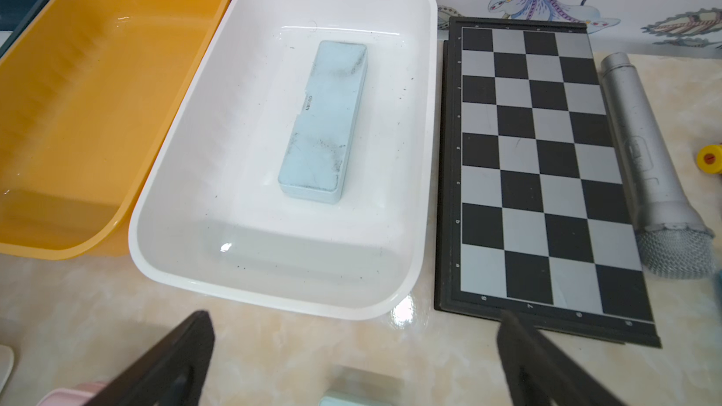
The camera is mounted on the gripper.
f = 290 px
Q: From the TCP, which is closer: the folded chessboard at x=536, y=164 or the silver microphone?
A: folded chessboard
Q: Relative to the gripper, is the white box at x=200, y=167 on the left?
A: Yep
Q: Say the depth of the white box. [centimetres] Digits only.
A: 32
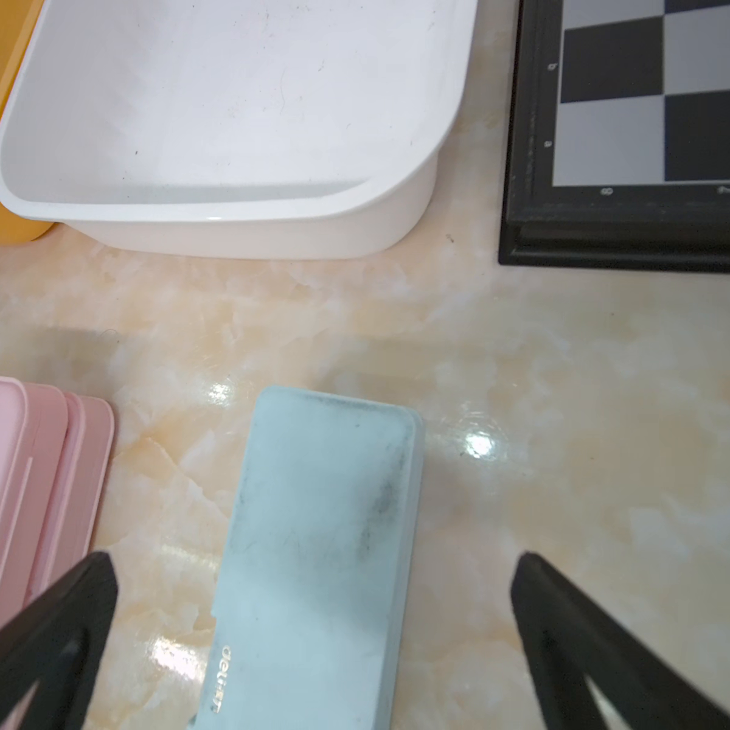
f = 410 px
Q: Relative to the gripper, is the black-and-white chessboard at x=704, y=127 on the left?
A: Nope
Q: Say the depth of the black-and-white chessboard. [centimetres] Digits only.
A: 15
